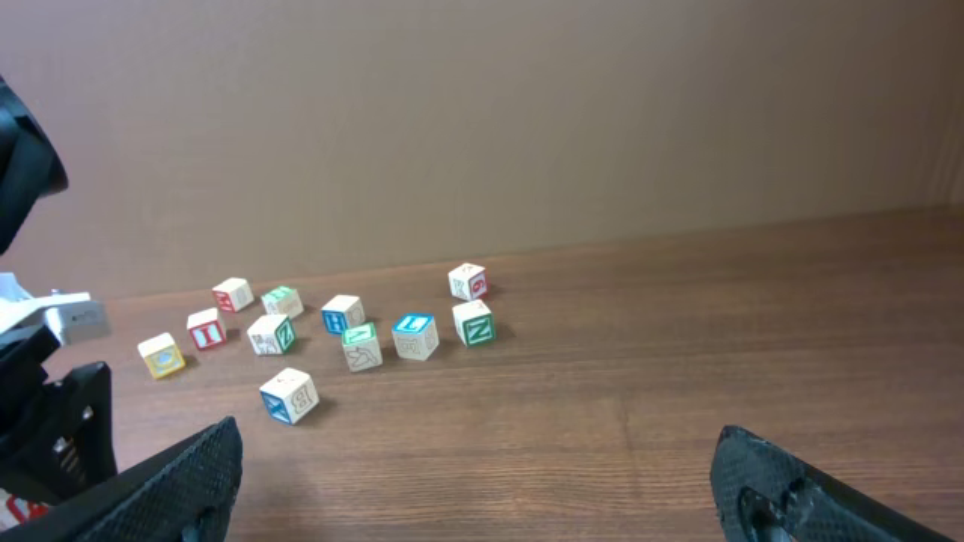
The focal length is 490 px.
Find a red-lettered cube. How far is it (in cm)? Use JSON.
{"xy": [205, 325], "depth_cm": 51.7}
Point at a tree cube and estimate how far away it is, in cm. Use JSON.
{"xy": [289, 393], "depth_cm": 38.3}
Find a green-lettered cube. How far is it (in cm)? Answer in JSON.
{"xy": [473, 315], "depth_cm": 45.1}
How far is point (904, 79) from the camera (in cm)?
51.6
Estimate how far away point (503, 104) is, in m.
0.55
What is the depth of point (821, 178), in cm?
56.9
